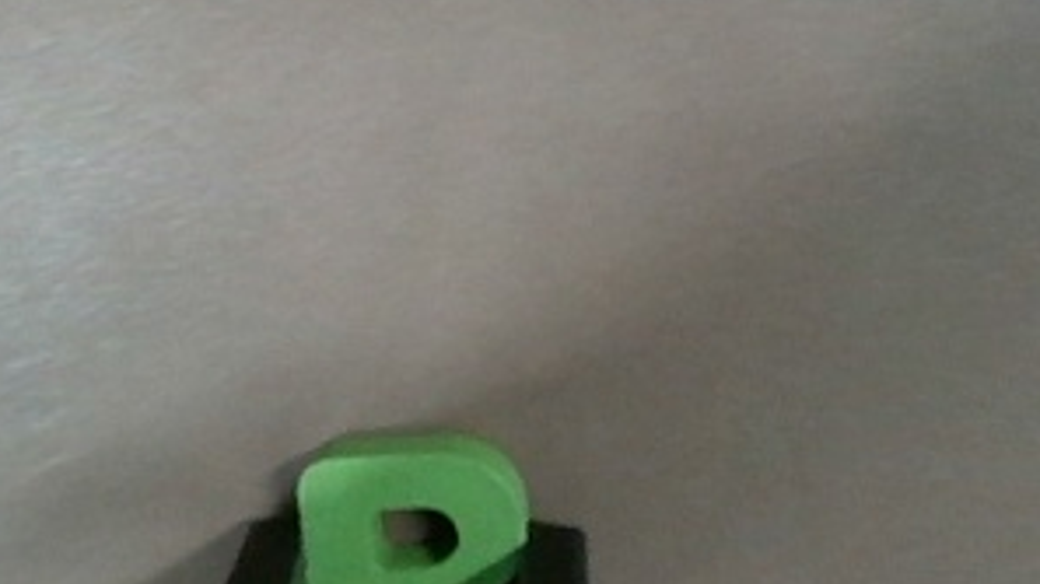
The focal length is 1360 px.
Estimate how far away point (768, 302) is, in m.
0.157
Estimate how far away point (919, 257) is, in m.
0.157
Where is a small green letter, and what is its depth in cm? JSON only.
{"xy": [411, 519], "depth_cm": 15.2}
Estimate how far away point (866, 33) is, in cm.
15.4
